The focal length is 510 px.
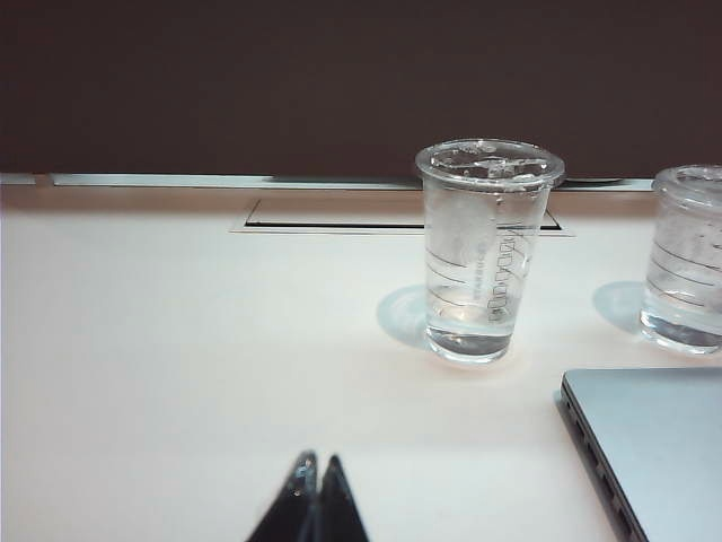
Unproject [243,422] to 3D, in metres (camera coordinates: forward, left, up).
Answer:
(0.325, 0.081, -0.095)

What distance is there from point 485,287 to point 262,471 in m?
0.181

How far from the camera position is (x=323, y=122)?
0.663 meters

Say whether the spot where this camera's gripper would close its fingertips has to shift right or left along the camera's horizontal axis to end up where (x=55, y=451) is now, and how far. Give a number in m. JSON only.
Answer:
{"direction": "left", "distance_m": 0.175}

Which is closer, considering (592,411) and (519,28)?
(592,411)

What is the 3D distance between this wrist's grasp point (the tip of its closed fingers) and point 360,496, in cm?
20.0

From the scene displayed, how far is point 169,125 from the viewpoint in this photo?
2.217 ft

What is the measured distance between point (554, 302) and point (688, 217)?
138 millimetres

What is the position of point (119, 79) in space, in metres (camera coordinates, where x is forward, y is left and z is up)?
(0.648, 0.316, 0.242)

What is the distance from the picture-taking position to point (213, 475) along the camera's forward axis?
288 mm

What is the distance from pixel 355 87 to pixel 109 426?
47.8 cm

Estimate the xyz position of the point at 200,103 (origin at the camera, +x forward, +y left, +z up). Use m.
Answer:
(0.659, 0.218, 0.216)

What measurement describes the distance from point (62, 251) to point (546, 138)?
1.905 ft

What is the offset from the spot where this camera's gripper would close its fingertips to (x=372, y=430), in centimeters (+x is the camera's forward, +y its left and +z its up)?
(22.4, -1.1, -6.1)

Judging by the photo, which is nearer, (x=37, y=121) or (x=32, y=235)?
(x=32, y=235)

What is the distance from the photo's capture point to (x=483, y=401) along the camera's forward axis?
345mm

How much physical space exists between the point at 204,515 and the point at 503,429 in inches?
7.08

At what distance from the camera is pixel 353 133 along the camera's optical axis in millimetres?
669

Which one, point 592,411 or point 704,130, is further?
point 704,130

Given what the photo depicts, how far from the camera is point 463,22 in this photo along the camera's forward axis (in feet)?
1.956

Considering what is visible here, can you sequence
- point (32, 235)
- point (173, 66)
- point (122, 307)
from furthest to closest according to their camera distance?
1. point (173, 66)
2. point (32, 235)
3. point (122, 307)

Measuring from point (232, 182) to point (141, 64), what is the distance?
7.03 inches

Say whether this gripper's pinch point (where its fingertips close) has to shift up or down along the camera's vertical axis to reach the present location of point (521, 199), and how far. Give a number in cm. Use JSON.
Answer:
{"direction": "up", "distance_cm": 8.2}

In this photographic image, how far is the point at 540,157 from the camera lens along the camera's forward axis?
1.111 feet

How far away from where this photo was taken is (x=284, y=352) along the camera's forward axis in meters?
0.389

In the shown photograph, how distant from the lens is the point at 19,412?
1.079 feet

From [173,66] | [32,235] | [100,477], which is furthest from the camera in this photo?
[173,66]
